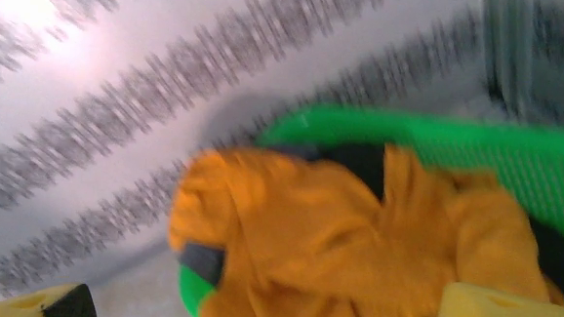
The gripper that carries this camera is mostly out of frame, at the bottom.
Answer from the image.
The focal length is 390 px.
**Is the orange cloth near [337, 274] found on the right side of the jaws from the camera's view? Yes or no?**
Yes.

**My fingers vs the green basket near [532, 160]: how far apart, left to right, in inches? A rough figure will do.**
9 inches right.

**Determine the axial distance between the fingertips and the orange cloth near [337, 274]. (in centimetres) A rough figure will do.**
17 centimetres.

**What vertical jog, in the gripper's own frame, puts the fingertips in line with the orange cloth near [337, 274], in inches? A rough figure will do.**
6 inches down.

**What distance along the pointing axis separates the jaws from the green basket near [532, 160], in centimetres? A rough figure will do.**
21 centimetres.

